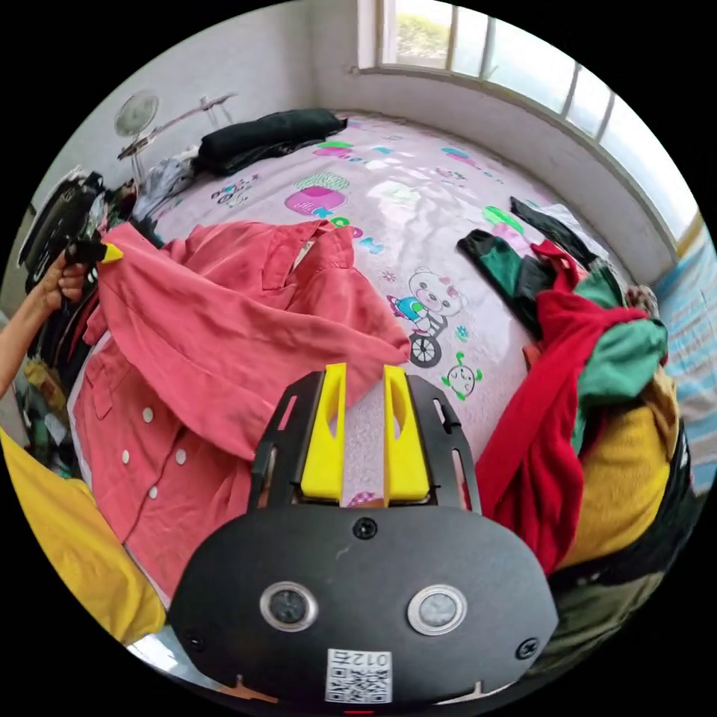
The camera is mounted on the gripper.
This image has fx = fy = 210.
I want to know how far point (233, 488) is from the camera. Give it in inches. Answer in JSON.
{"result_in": 8.5}
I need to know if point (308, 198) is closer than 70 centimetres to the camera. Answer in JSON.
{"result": true}
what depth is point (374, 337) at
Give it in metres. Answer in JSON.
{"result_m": 0.256}
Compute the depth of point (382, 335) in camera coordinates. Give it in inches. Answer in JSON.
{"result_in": 10.6}
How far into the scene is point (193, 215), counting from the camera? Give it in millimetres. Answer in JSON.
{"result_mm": 433}
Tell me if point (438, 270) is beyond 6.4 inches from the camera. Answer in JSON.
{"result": true}
